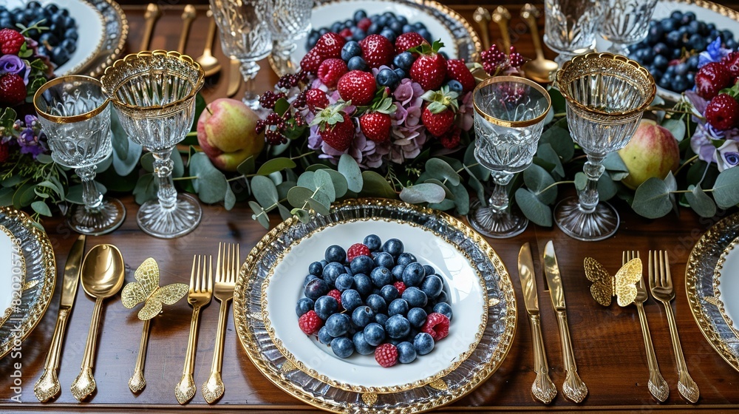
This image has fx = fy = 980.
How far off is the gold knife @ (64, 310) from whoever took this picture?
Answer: about 988 millimetres
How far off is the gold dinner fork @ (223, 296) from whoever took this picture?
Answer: about 1005 millimetres
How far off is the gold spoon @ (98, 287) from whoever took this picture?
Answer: about 1009 millimetres
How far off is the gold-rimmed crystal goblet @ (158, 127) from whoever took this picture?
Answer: about 1018 millimetres
